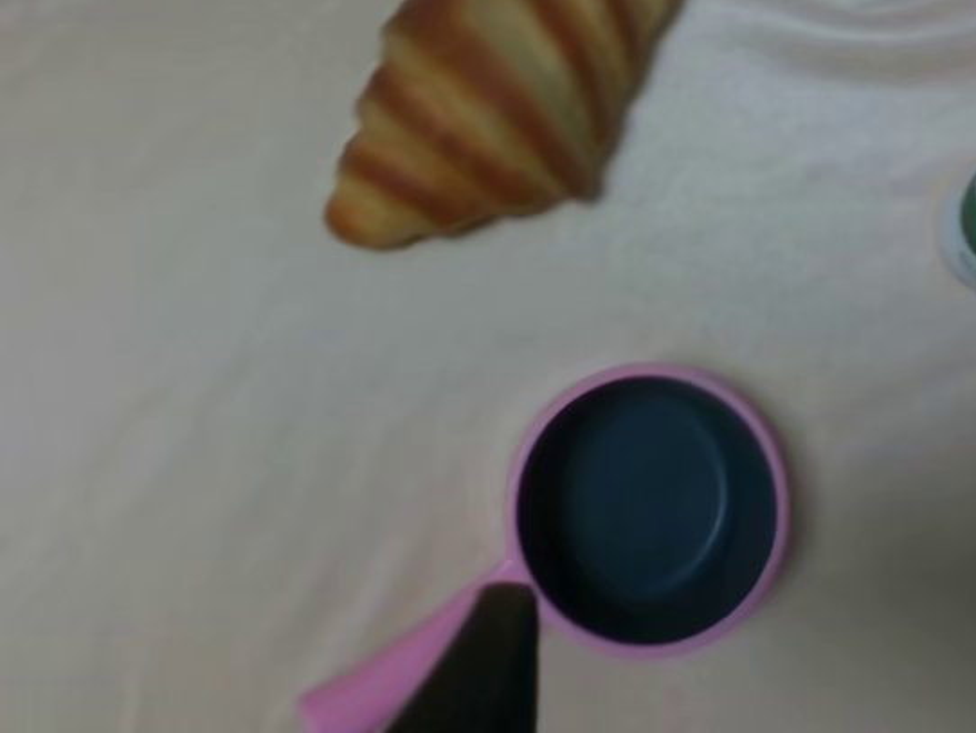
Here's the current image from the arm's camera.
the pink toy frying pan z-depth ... 36.5 cm
